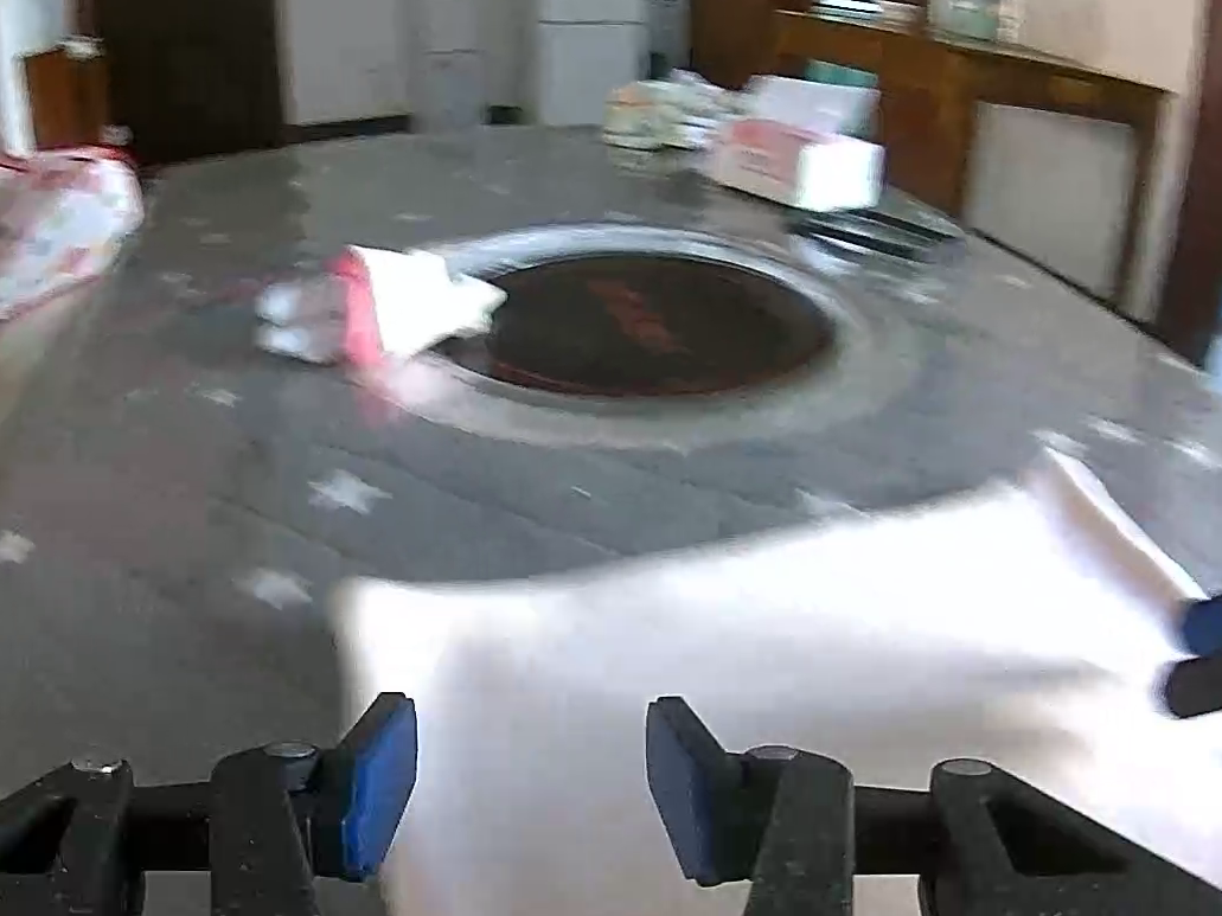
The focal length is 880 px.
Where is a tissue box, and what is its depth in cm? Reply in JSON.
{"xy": [781, 162], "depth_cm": 65.6}
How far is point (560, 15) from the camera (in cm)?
360.1
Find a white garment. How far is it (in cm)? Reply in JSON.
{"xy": [999, 622], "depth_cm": 25.5}
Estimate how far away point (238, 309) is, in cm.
50.5
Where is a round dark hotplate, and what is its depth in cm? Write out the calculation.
Pixel: (603, 322)
Opposite edges: (492, 324), (835, 324)
Span in pixels = 835 − 492 = 343 px
Real span ≈ 19.4 cm
Depth = focal length × real span ÷ span in pixels = 880 × 19.4 ÷ 343 = 49.8 cm
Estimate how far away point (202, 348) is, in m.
0.457
